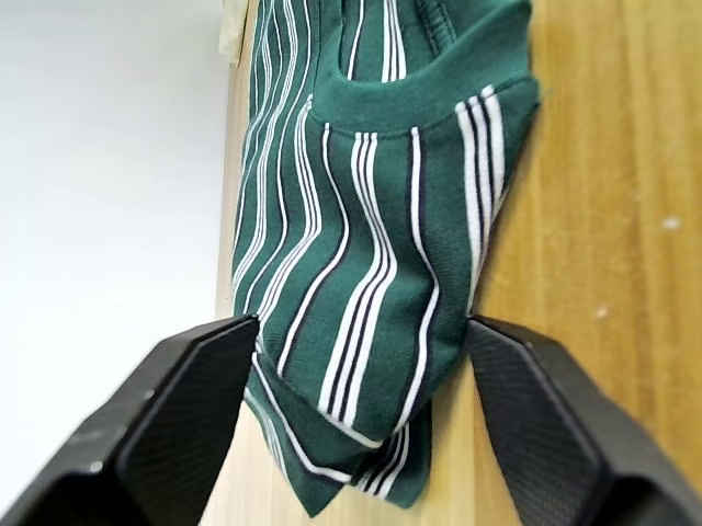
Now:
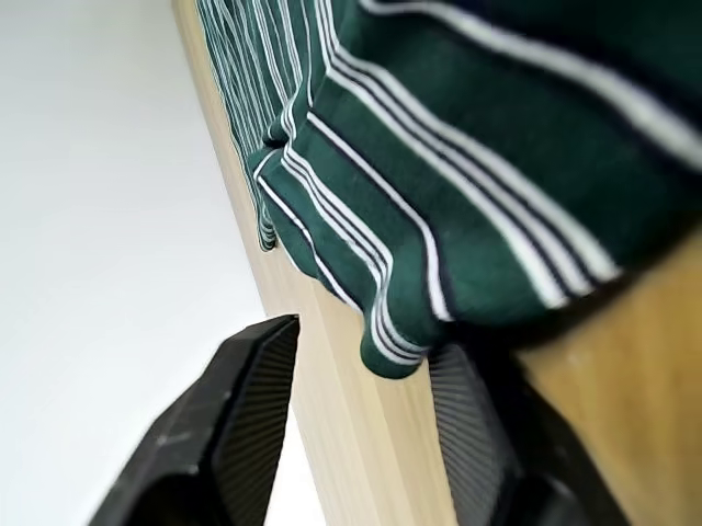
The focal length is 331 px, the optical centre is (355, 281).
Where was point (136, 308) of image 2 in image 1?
[83, 287]
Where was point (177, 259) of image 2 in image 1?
[144, 253]
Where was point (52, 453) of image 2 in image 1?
out of view
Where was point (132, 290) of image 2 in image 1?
[86, 269]
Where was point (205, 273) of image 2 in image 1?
[166, 275]
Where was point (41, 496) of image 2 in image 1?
out of view
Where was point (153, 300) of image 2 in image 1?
[103, 284]
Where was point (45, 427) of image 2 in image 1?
out of view
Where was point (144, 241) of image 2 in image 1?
[119, 227]
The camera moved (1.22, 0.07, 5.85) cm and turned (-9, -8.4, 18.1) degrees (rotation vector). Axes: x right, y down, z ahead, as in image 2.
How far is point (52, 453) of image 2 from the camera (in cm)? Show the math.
In image 1: out of view, so can't triangulate
Estimated depth ≈ 50.8 cm
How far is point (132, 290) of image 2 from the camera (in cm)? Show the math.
In image 1: (86, 269)
Lens distortion: small
With the camera's turn undone = (86, 269) rotated by (9, 8.4, -18.1) degrees = (159, 290)
Parallax in x = 159 − 132 = 27 px
Pixels from centre = 159 − 355 = -196 px
Depth = (focal length × move right − pixels from centre × move ahead) / parallax = (331 × 1.22 − (-196) × 5.85) / 27 = (403.82 − (-1146.6)) / 27 = 1550.42 / 27 = 57.4 cm
